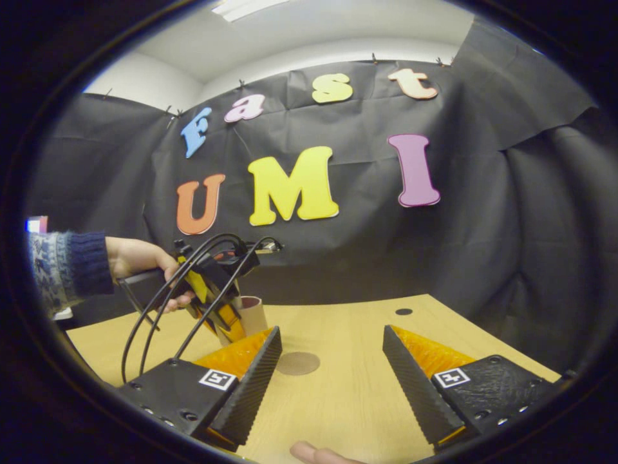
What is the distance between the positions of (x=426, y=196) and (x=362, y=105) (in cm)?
54.1

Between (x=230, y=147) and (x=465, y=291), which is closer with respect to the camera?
(x=465, y=291)

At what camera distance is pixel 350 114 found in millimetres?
741

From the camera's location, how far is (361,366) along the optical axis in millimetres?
314

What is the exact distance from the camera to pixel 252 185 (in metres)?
0.83

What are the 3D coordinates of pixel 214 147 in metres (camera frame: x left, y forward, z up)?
(0.511, 0.921, 0.500)

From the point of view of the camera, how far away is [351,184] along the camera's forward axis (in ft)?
2.31

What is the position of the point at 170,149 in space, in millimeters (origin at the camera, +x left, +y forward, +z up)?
(915, 1015, 599)

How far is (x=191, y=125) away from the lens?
3.305 ft

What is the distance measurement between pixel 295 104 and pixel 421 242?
90.4 centimetres

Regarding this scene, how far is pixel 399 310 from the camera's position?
0.57 metres

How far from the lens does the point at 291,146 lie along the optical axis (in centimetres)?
79.7

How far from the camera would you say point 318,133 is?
30.30 inches

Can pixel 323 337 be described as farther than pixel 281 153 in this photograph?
No

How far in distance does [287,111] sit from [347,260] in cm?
81.5

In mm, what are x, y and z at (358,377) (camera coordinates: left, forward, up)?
(-80, 275, -297)

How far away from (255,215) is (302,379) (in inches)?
26.71

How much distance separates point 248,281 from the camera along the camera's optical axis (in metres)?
0.81

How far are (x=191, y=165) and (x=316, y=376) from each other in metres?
1.17

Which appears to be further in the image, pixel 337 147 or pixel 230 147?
pixel 230 147

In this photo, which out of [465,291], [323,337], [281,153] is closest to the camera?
[323,337]

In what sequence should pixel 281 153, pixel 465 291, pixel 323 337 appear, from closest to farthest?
pixel 323 337 < pixel 465 291 < pixel 281 153

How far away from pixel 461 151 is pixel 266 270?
3.011 feet
